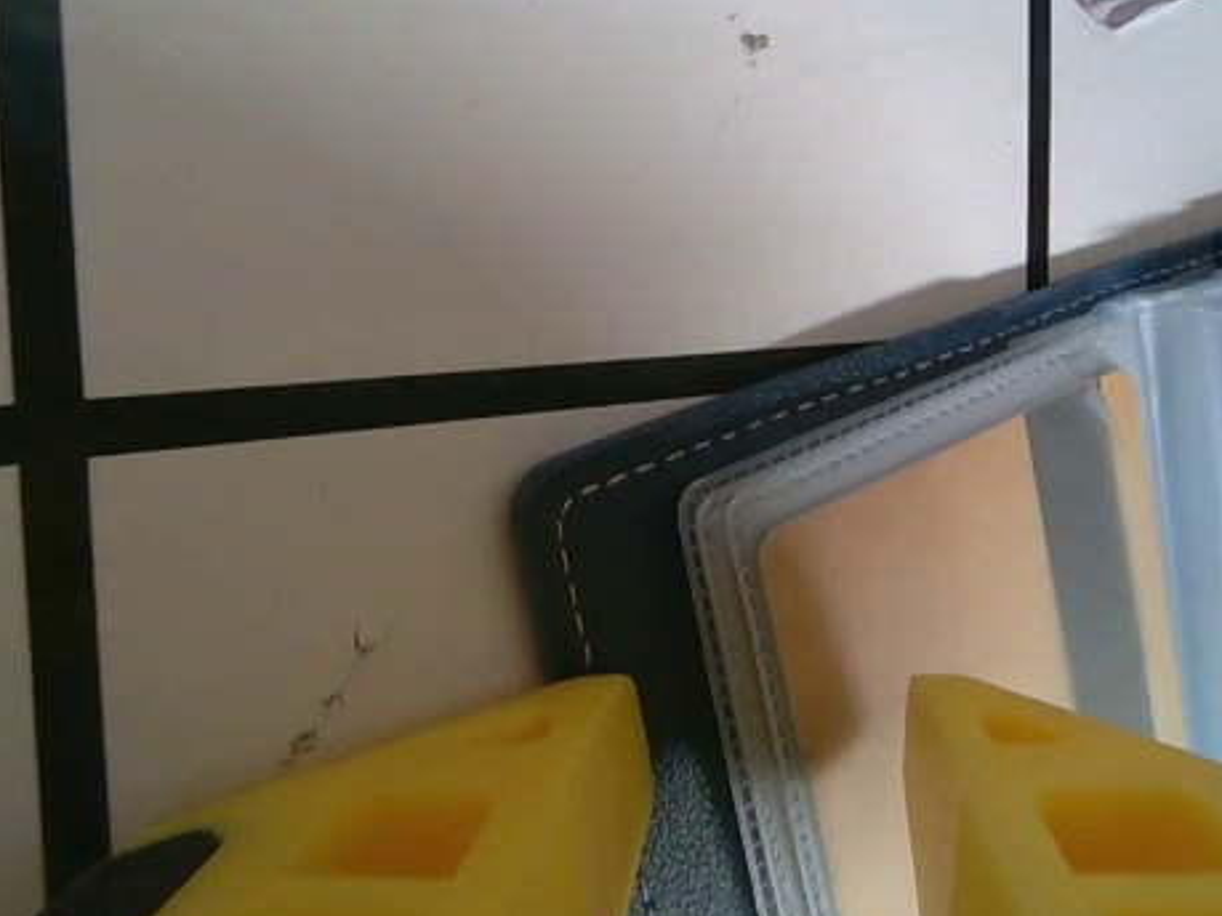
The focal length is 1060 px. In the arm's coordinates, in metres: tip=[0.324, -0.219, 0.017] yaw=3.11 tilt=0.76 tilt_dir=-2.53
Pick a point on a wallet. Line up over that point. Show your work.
Wallet: at (1162, 493)
Going straight down, the gripper lands at: (763, 720)
Offset right in the image ≈ 0.060 m
Offset up in the image ≈ 0.014 m
Image right, in the arm's axes = (cos(yaw), sin(yaw)) = (cos(3.11), sin(3.11)) = (-1.000, 0.032)
Image up, in the arm's axes = (-sin(yaw), cos(yaw)) = (-0.032, -1.000)
Move = offset right · image right + offset up · image up = 0.060 · (-1.000, 0.032) + 0.014 · (-0.032, -1.000) = (-0.060, -0.012) m
Goal = tip + move = (0.324, -0.219) + (-0.060, -0.012) = (0.264, -0.231) m
Distance to move = √((-0.060)² + (-0.012)²) = 0.061 m
Lined up to begin with (within 0.02 m)? 0.061 ≥ 0.02, so no
